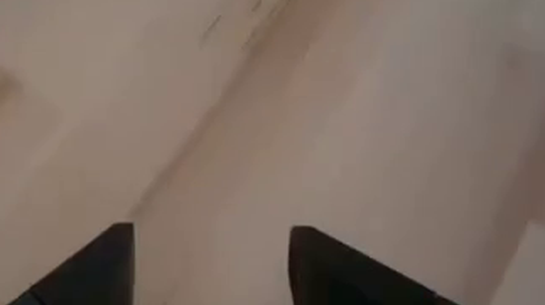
### Quick one: depth of the point at [507, 300]?
24.8 centimetres

### What's the z-distance of the point at [377, 228] from the camera?
24.2 centimetres

### Tell me the distance from the camera to the point at [264, 192].
23.2 centimetres

### How far off is the point at [323, 105] from whoever took this picture?
25.1 centimetres

### The point at [507, 300] to the point at [323, 105], how far?
11.2 centimetres

### Depth to the point at [329, 184], please.
24.1 centimetres

